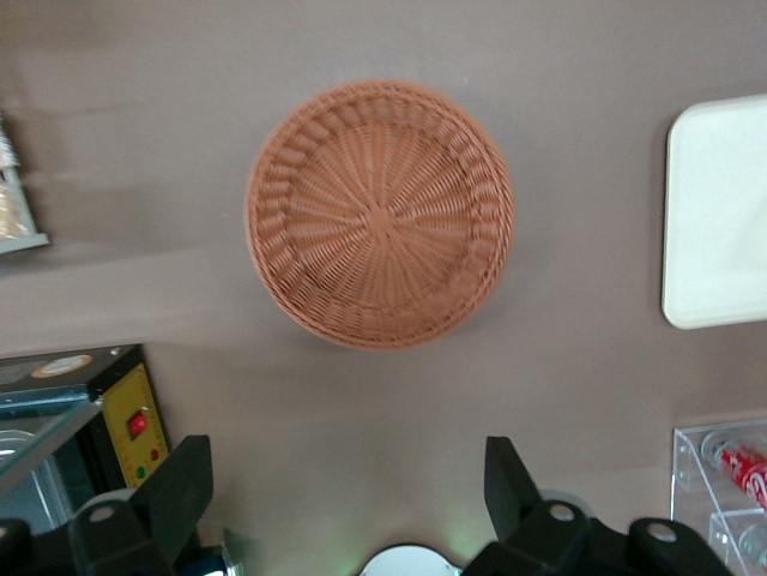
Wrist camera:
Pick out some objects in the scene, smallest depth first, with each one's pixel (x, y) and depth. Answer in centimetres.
black and yellow machine: [77, 426], 45.9 cm
round wicker basket: [380, 214], 54.3 cm
white plastic tray: [716, 251], 57.0 cm
red soda bottle: [722, 450], 61.5 cm
clear acrylic box: [705, 498], 66.4 cm

